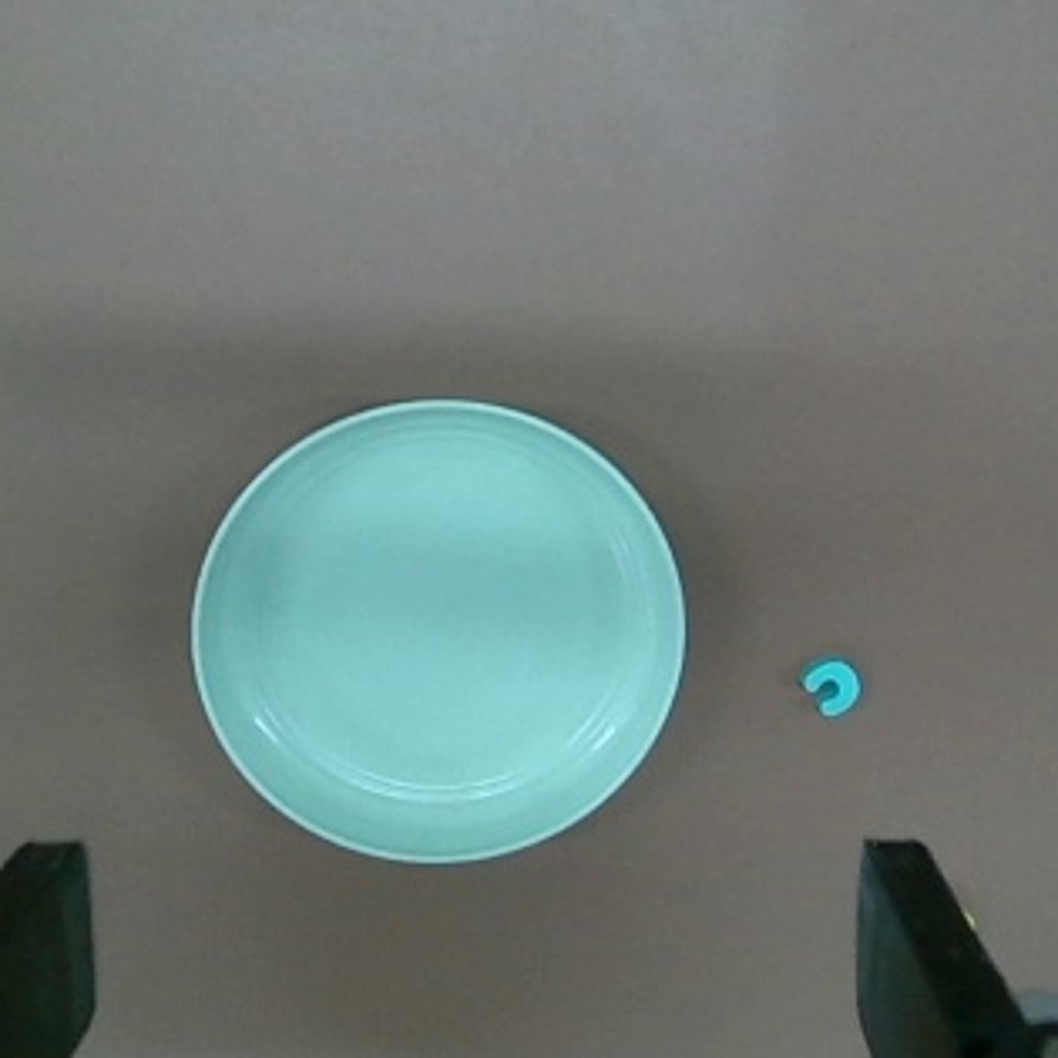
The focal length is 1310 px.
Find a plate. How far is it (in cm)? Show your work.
Pixel: (441, 599)
Endpoints: (269, 800), (606, 462)
Span in pixels = √((606 - 269)² + (800 - 462)²) = 477 px
Actual span ≈ 19.6 cm
Depth = focal length · actual span / span in pixels = 1310 · 19.6 / 477 = 53.8 cm
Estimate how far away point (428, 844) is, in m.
0.544
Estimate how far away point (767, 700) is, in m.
0.569
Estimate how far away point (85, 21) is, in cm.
49.7
